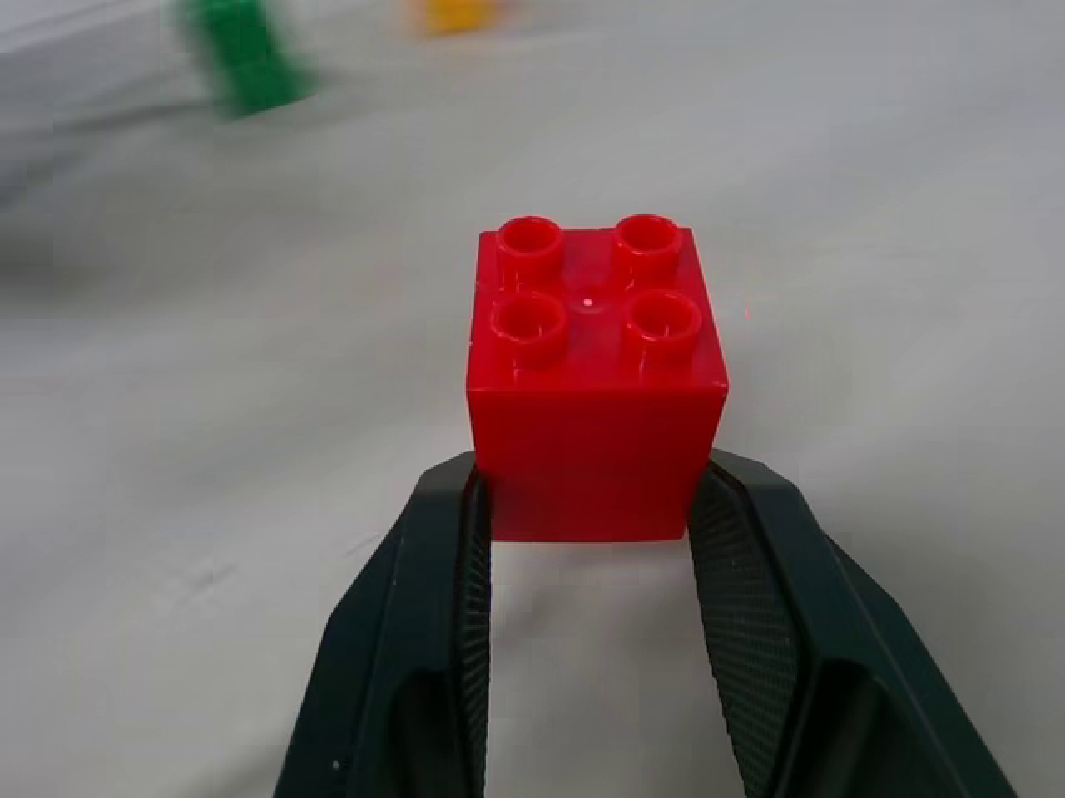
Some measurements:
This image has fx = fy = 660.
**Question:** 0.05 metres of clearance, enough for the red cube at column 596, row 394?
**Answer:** yes

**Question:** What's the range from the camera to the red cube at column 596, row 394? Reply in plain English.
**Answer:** 0.077 metres.

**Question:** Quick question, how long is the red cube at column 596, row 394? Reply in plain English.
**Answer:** My estimate is 0.044 metres.

